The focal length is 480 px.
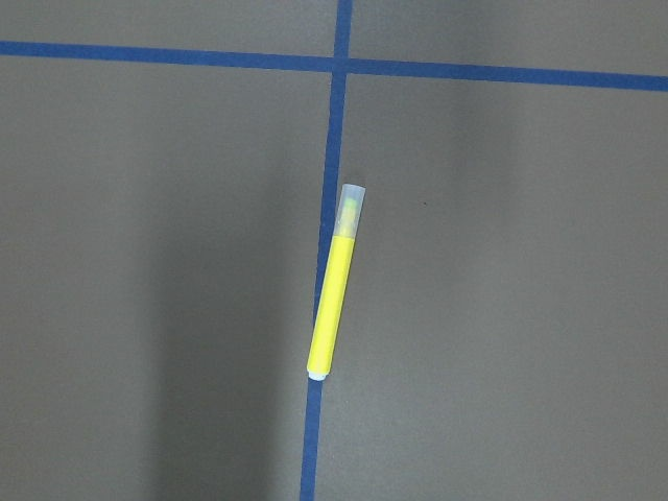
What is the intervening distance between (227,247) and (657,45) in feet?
1.060

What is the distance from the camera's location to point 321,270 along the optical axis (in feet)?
1.100

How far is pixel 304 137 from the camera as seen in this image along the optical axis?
13.13 inches

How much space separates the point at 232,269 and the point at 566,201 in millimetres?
234

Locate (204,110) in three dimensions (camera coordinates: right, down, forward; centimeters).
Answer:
(-9.1, -9.7, 33.6)

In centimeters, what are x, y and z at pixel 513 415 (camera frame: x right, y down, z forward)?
(12.3, 11.5, 33.2)

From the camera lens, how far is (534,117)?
327 mm

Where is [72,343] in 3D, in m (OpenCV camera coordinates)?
(-0.187, 0.068, 0.344)

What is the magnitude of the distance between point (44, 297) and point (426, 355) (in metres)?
0.274

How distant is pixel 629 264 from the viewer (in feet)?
1.072

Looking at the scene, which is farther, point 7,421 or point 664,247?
point 7,421

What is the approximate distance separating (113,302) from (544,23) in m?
0.355

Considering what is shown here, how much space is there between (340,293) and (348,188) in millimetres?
71

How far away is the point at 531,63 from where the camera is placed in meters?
0.326

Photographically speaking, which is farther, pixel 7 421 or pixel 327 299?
pixel 7 421

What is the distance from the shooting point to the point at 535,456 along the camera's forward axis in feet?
1.089

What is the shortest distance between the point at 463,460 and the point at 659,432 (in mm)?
135

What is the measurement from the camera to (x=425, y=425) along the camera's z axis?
33.5cm

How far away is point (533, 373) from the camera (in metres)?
0.331

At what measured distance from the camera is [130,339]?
34.2cm
